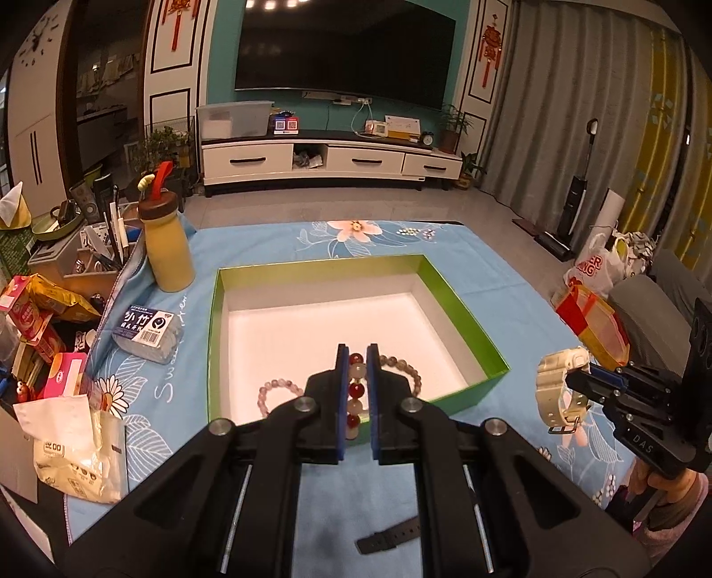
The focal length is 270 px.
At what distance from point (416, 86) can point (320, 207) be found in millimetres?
1341

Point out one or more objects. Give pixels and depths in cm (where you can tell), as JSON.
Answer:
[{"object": "black strap", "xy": [388, 532]}, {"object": "watch", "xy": [558, 386], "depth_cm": 13.6}, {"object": "green box", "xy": [451, 399], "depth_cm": 21.8}, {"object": "brownish bead bracelet", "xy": [408, 368]}, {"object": "pink bead bracelet", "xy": [278, 391]}, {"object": "red-and-white bead bracelet", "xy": [355, 392]}]

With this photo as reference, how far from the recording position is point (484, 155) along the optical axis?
2.43 meters

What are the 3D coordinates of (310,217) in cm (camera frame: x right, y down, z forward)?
(-26.5, -37.7, 155.9)

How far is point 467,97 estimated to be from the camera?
198.4 centimetres

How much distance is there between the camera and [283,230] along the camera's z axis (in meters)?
0.51

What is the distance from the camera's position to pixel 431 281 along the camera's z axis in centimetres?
36.4

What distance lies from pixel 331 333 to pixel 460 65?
2652mm

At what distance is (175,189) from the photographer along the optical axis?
1.33m

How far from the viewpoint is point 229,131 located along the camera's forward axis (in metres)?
1.40

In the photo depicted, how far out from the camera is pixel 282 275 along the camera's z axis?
0.33 metres

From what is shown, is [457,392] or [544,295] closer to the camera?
[457,392]

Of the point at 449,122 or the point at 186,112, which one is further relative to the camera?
the point at 449,122

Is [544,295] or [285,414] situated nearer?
[285,414]

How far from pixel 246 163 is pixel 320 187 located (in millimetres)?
581

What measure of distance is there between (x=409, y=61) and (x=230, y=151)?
1.53 m

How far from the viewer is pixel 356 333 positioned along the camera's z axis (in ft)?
1.13

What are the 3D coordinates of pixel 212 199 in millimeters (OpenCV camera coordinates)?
(-958, -550, 1596)
